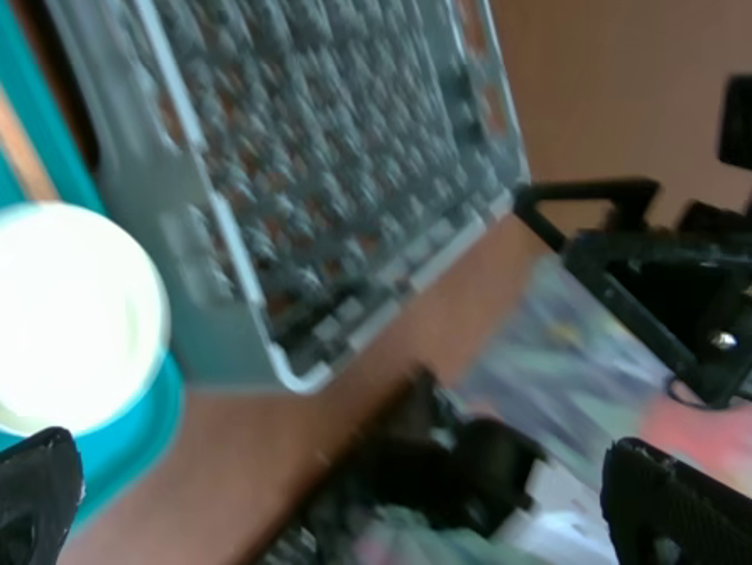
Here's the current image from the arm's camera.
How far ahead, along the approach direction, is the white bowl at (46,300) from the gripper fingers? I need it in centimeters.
Approx. 17.4 centimeters.
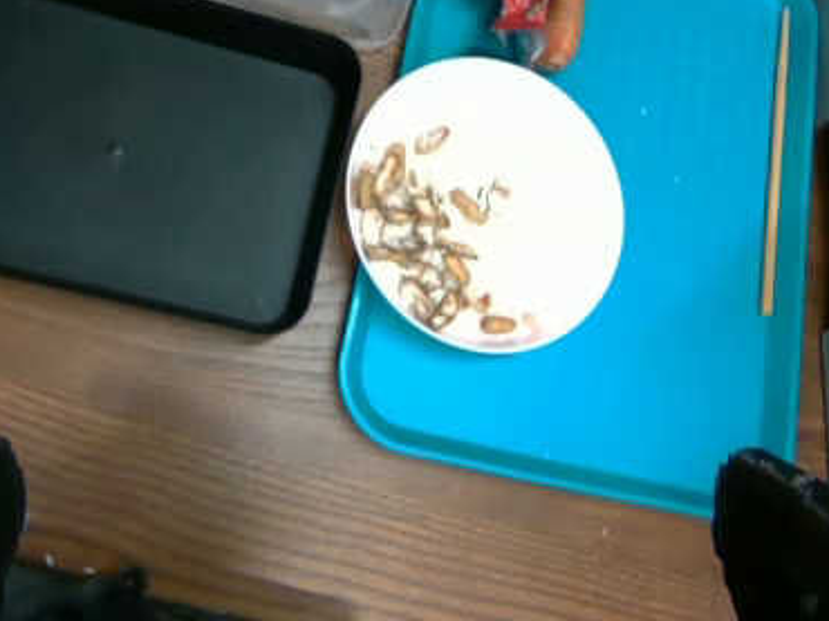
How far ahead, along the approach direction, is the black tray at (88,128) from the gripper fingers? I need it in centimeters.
Approx. 34.9 centimeters.
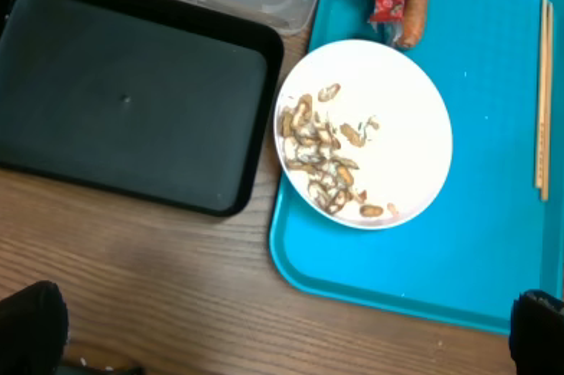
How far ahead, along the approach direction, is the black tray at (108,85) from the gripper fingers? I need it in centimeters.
Approx. 34.9 centimeters.
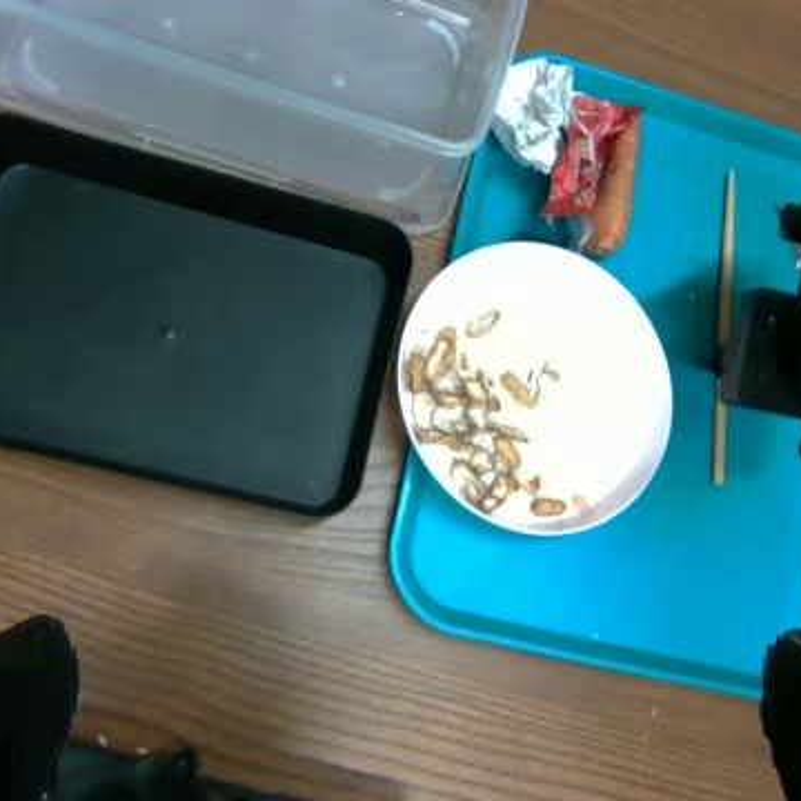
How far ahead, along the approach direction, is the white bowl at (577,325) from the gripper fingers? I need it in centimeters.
Approx. 38.0 centimeters.
